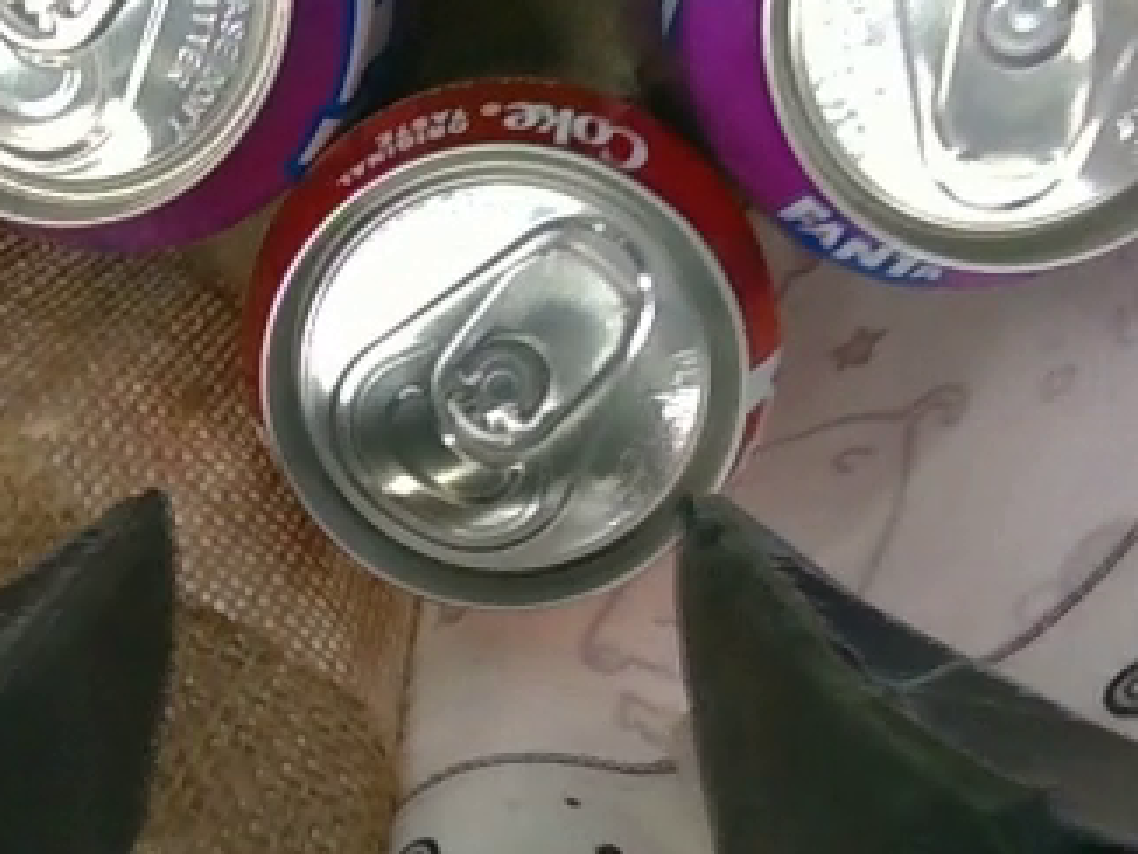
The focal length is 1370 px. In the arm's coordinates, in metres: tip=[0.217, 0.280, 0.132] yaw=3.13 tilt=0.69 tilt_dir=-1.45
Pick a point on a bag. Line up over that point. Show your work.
Bag: at (502, 736)
Where the gripper would land: (429, 520)
Offset right in the picture ≈ 0.009 m
Offset up in the picture ≈ -0.021 m
Picture right, in the arm's axes = (cos(yaw), sin(yaw)) = (cos(3.13), sin(3.13)) = (-1.000, 0.012)
Picture up, in the arm's axes = (-sin(yaw), cos(yaw)) = (-0.012, -1.000)
Move = offset right × picture right + offset up × picture up = 0.009 × (-1.000, 0.012) + (-0.021) × (-0.012, -1.000) = (-0.009, 0.021) m
Goal = tip + move = (0.217, 0.280) + (-0.009, 0.021) = (0.208, 0.301) m
Length of the move = √((-0.009)² + 0.021²) = 0.023 m
Lined up before the move (within 0.02 m)? 0.023 ≥ 0.02, so no
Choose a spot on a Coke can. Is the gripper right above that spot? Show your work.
Coke can: at (512, 316)
Where the gripper would land: (429, 520)
Offset right in the picture ≈ 0.010 m
Offset up in the picture ≈ 0.024 m
Picture right, in the arm's axes = (cos(yaw), sin(yaw)) = (cos(3.13), sin(3.13)) = (-1.000, 0.012)
Picture up, in the arm's axes = (-sin(yaw), cos(yaw)) = (-0.012, -1.000)
Move = offset right × picture right + offset up × picture up = 0.010 × (-1.000, 0.012) + 0.024 × (-0.012, -1.000) = (-0.010, -0.024) m
Goal = tip + move = (0.217, 0.280) + (-0.010, -0.024) = (0.207, 0.256) m
Length of the move = √((-0.010)² + (-0.024)²) = 0.026 m
Lined up (within 0.02 m)? 0.026 ≥ 0.02, so no
